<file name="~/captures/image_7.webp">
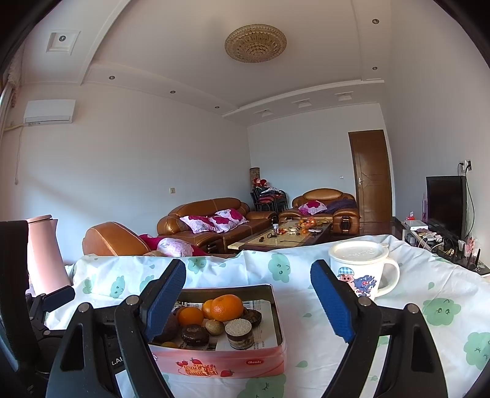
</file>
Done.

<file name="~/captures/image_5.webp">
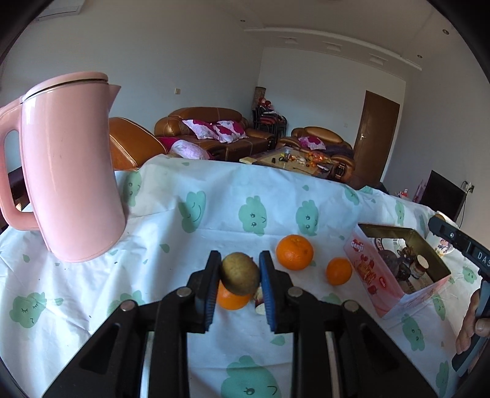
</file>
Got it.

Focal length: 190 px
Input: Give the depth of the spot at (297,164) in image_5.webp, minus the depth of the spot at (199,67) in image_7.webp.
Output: -31.4 cm
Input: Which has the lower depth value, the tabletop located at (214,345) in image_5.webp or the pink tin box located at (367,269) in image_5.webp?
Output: The tabletop
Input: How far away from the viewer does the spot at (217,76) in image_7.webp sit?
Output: 248.1 cm
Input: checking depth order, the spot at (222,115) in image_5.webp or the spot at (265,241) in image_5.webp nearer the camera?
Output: The spot at (265,241) in image_5.webp
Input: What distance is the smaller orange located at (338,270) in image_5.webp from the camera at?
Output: 19.3 cm
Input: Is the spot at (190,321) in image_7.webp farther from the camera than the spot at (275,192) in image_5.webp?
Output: No
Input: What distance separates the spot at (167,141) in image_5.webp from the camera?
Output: 124.6 cm
